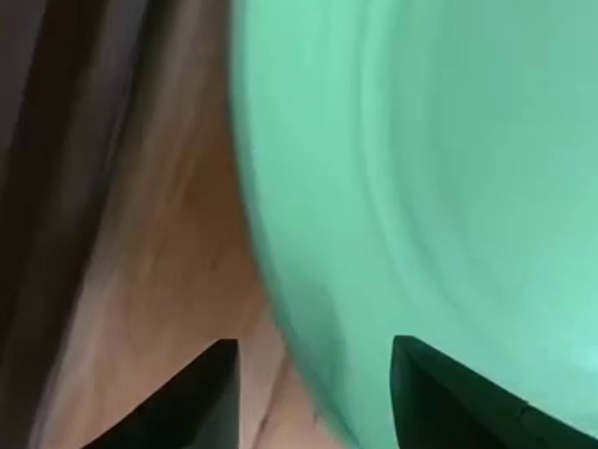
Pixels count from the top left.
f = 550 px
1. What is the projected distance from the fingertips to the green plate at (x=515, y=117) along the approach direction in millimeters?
40 mm
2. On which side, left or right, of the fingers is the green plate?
right
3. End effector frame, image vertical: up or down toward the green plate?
up
